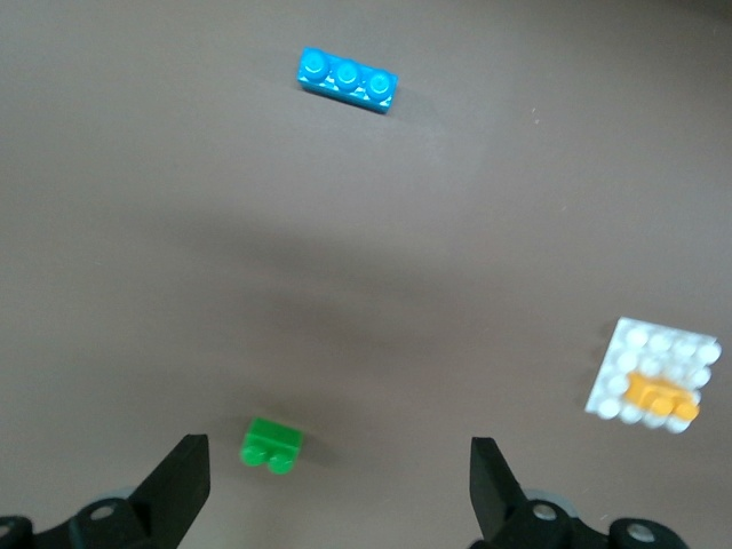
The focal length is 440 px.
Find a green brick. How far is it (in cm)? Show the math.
Position in the image: (272, 445)
Edge pixels: (245, 438), (297, 455)
Apparent size = √((297 − 245)² + (455 − 438)²) = 55 px
Real size ≈ 6.4 cm
Distance from the camera = focal length × real size / apparent size = 440 × 6.4 / 55 = 51.2 cm
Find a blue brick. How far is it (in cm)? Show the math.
Position in the image: (339, 79)
Edge pixels: (299, 66), (392, 94)
Apparent size = √((392 − 299)² + (94 − 66)²) = 97 px
Real size ≈ 9.2 cm
Distance from the camera = focal length × real size / apparent size = 440 × 9.2 / 97 = 41.7 cm
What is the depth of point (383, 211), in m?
0.499
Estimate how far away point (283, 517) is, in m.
0.591
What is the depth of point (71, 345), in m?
0.522
